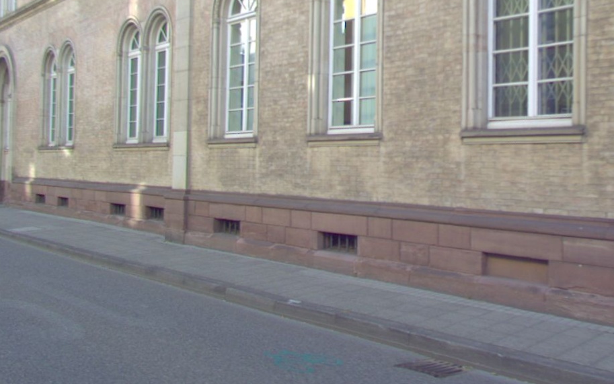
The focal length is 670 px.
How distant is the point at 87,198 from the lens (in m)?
17.0

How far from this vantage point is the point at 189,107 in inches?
485

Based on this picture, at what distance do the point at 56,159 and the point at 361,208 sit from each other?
502 inches

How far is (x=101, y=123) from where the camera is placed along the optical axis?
16551 mm

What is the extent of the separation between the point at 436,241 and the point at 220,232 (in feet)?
16.3

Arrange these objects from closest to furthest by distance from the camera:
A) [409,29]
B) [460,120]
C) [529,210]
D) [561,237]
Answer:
[561,237] < [529,210] < [460,120] < [409,29]

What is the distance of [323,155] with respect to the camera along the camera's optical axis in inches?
368

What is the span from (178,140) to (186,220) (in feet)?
4.77

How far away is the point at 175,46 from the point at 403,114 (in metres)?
6.12

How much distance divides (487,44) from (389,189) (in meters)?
2.15

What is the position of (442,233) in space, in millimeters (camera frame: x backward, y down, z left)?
(-7437, 453, -1531)

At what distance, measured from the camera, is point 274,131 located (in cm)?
1028

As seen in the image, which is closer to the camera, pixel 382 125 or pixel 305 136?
pixel 382 125

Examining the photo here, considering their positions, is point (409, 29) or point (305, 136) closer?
point (409, 29)

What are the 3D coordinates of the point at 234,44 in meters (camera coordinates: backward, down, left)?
(-11.92, -2.51, 1.24)

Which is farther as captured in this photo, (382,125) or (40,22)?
(40,22)

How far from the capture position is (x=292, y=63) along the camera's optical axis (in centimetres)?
988

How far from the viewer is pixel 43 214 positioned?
766 inches

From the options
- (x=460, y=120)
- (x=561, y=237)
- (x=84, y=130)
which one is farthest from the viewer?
(x=84, y=130)

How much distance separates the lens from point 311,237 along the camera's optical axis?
31.0 feet

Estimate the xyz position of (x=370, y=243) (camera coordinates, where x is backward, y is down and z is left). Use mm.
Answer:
(-8470, 620, -815)

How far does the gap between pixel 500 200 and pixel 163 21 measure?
9.75 metres

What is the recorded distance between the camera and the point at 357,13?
29.7 ft
